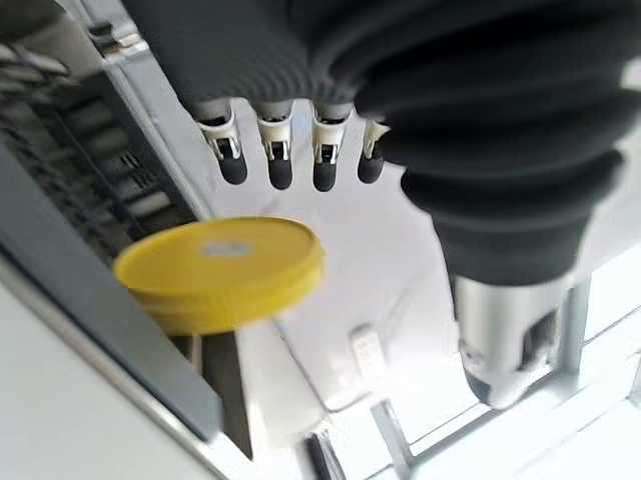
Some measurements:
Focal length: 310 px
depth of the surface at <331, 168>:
7.0 inches
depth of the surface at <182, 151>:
21.1 inches
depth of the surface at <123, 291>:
4.3 inches
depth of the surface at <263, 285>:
8.9 inches
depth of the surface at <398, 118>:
2.6 inches
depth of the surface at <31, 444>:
2.4 inches
